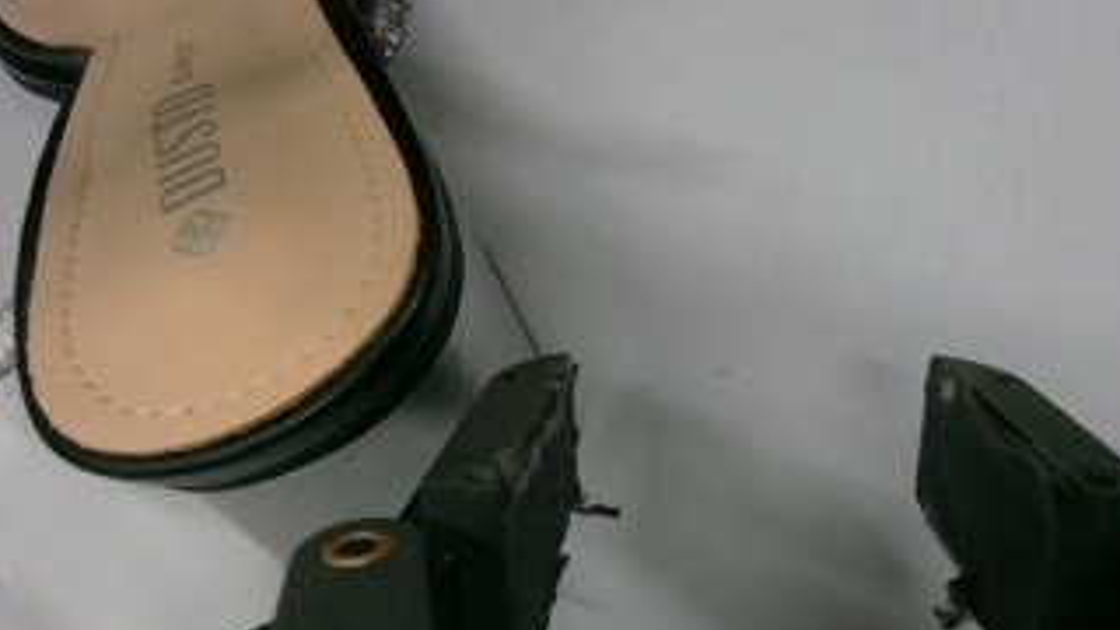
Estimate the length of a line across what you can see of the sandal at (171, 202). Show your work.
Actual span ≈ 5.5 cm
Endpoints: (21, 233), (423, 151)
Apparent span = √((423 − 21)² + (233 − 151)²) = 410 px
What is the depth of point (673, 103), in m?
0.165
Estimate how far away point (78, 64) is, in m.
0.158
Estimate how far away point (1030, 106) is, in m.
0.157
